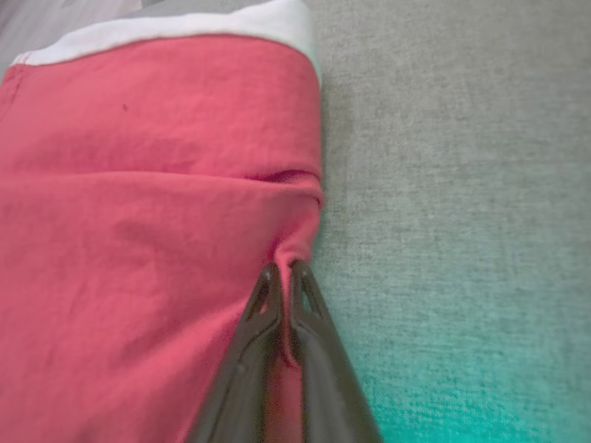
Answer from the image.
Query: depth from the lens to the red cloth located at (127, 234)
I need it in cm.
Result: 9.5 centimetres
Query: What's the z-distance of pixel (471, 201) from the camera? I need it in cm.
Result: 11.1 centimetres
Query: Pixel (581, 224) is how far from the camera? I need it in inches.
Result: 3.9 inches
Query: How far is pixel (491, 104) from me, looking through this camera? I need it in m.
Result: 0.127 metres
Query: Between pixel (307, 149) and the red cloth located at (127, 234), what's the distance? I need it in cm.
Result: 6.3 centimetres
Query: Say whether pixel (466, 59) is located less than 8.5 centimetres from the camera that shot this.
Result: No
